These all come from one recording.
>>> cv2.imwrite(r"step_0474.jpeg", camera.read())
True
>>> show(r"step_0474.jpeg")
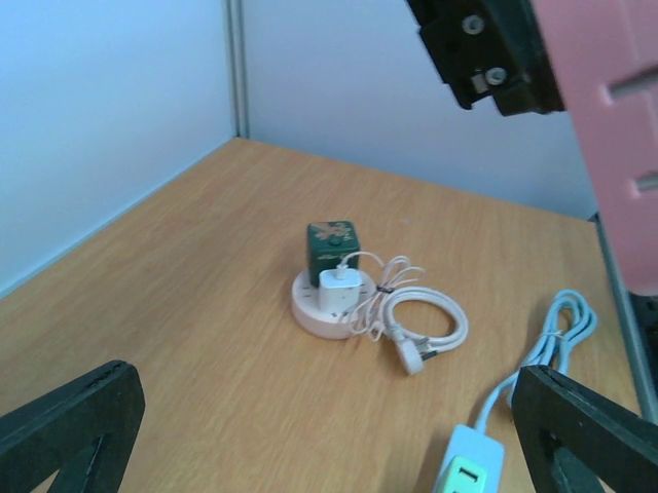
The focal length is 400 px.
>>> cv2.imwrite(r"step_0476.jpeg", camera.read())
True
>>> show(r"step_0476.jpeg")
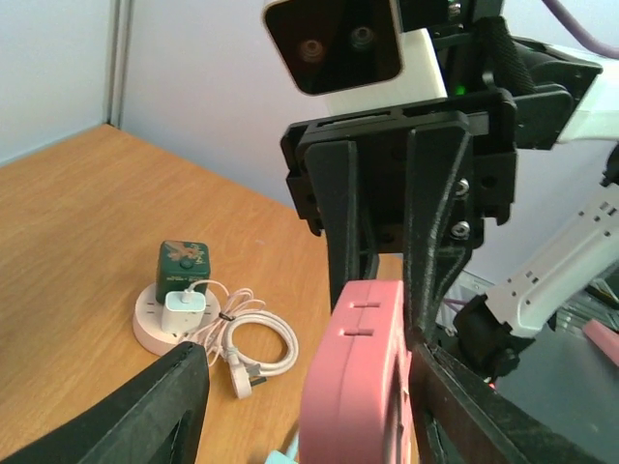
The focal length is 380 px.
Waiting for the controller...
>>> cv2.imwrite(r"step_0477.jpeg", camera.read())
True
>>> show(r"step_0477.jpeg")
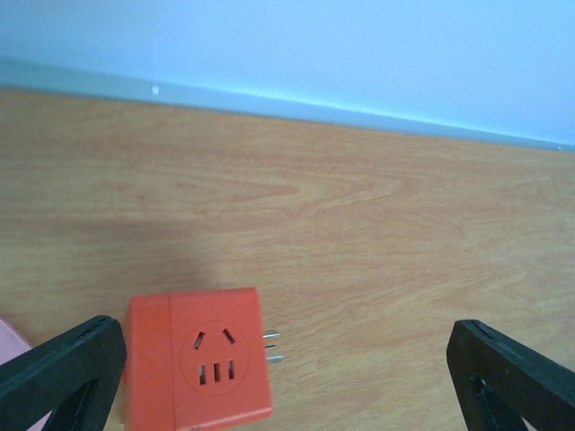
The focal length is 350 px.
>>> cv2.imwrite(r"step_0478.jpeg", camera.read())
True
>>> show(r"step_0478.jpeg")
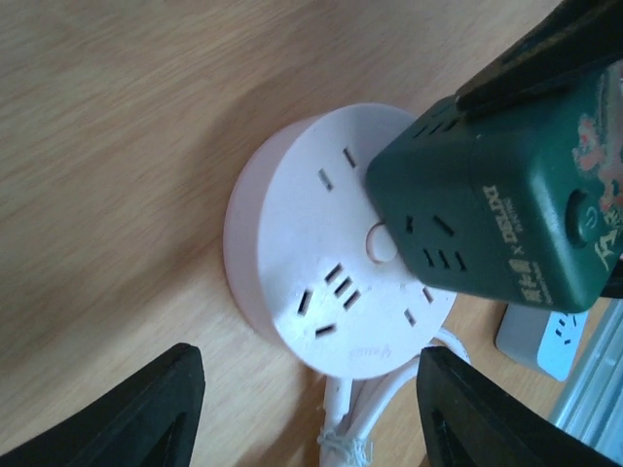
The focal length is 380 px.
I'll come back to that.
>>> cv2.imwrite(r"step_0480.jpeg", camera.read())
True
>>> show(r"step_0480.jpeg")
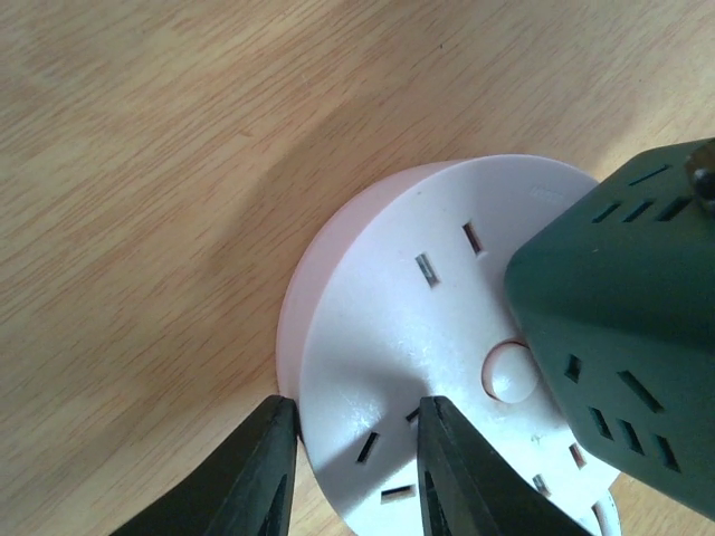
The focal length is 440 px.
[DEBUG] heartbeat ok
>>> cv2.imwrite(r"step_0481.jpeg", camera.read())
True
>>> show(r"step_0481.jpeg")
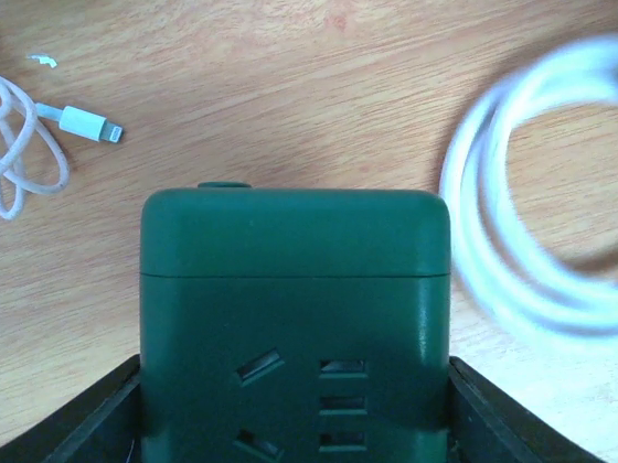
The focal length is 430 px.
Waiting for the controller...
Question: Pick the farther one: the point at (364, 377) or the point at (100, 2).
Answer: The point at (100, 2).

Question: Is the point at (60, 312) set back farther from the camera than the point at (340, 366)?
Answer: Yes.

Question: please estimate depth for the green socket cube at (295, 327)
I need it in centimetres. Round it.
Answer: 7 centimeters.

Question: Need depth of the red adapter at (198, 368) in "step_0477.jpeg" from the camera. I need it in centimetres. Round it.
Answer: 15 centimeters.

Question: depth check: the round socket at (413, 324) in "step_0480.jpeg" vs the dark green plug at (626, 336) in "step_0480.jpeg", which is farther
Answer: The round socket.

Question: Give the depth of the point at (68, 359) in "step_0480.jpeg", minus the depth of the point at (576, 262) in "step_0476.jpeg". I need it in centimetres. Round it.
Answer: -31 centimeters.

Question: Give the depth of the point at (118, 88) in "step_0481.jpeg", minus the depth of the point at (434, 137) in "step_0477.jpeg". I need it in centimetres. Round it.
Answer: -24 centimeters.

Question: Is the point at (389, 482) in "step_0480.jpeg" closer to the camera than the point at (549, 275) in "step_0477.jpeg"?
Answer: Yes.

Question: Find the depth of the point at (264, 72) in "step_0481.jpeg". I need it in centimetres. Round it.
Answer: 16 centimeters.

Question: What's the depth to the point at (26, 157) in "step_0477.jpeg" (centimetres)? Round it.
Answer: 21 centimeters.

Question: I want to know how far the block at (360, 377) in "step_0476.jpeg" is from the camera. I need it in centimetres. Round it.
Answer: 7 centimeters.

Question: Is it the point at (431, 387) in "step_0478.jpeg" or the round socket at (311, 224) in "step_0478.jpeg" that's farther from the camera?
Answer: The round socket at (311, 224) in "step_0478.jpeg".

